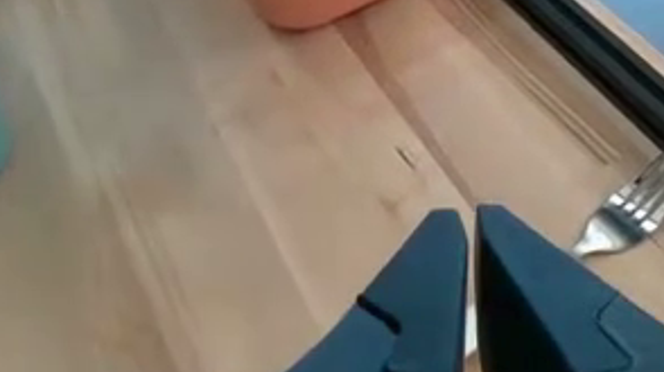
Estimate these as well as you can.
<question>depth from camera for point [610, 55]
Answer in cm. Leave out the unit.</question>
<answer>36.8</answer>
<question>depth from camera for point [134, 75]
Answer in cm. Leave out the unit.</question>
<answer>44.2</answer>
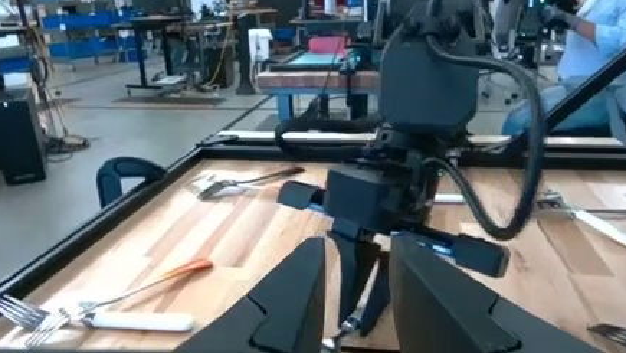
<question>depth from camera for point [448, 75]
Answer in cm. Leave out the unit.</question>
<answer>27.2</answer>
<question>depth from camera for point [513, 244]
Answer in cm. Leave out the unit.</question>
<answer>49.5</answer>
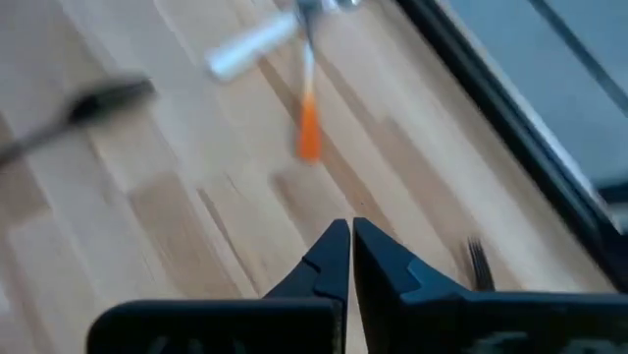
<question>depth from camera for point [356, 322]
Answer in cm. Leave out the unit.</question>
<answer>22.5</answer>
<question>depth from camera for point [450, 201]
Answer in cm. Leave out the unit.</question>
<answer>25.3</answer>
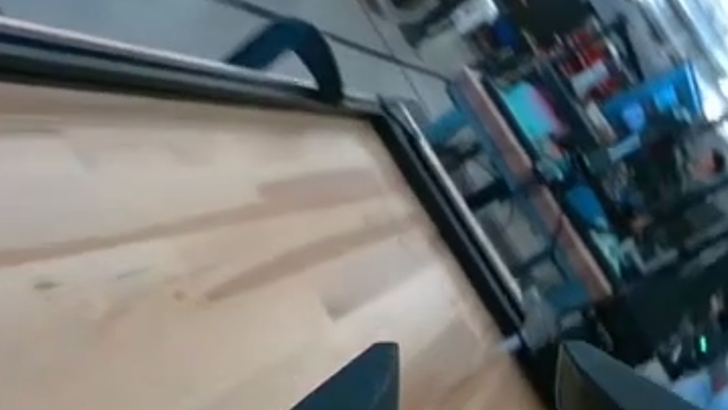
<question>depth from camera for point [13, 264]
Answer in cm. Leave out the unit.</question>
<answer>28.4</answer>
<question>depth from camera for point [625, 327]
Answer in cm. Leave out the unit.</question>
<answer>70.0</answer>
